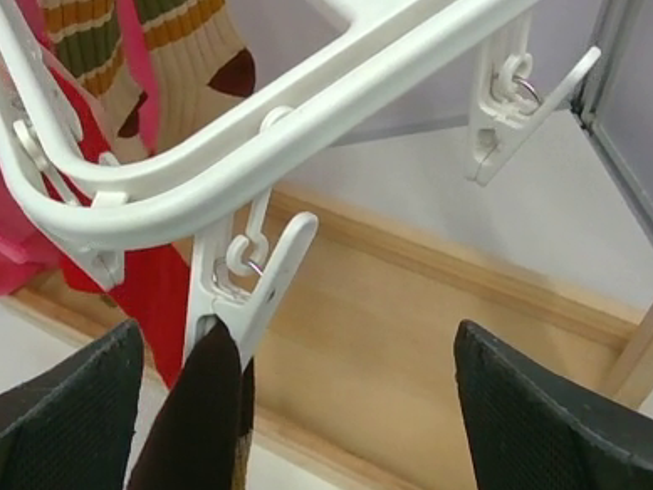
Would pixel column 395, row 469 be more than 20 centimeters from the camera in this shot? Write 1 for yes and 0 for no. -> 1
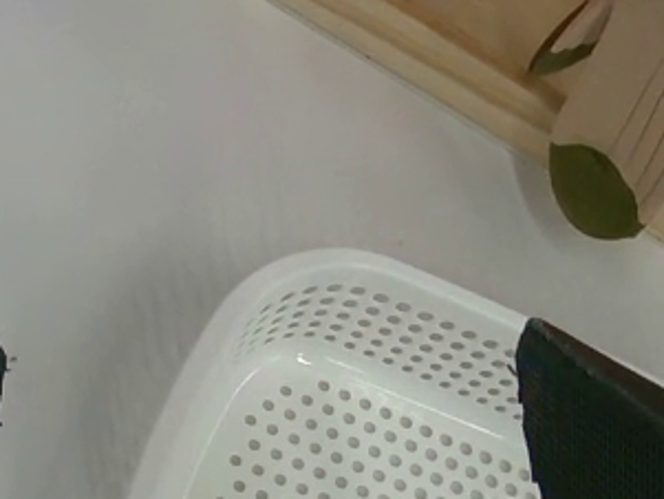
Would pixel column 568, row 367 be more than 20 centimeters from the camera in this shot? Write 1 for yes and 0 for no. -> 0
